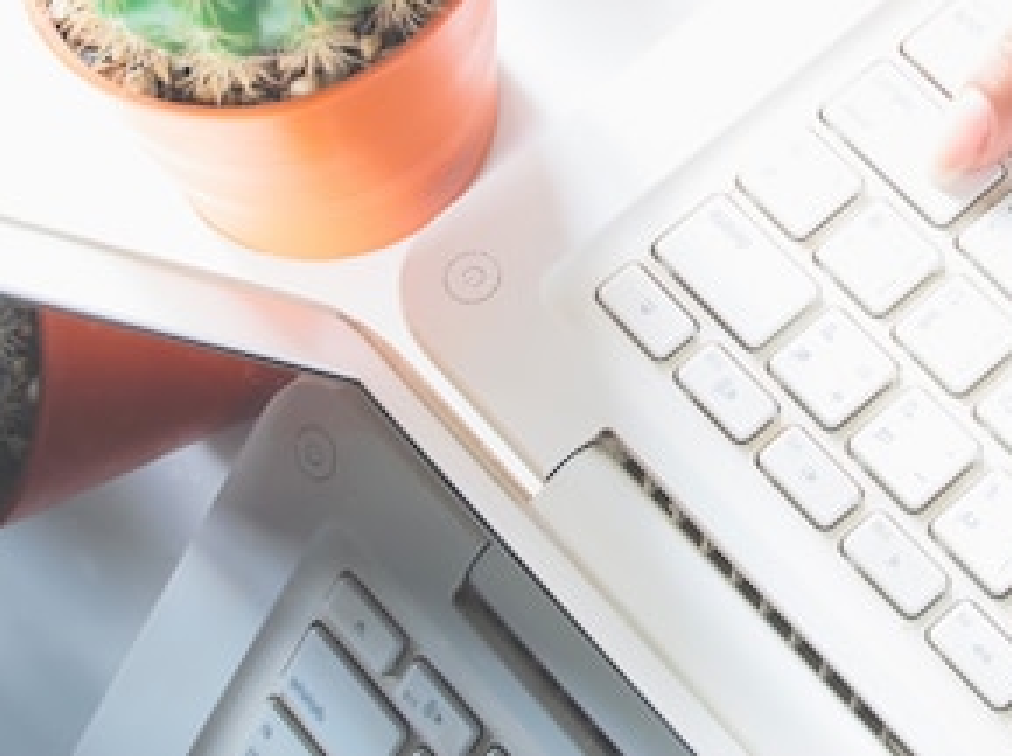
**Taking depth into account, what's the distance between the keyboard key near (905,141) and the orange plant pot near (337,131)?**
9.4cm

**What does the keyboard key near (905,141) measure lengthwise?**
2.8cm

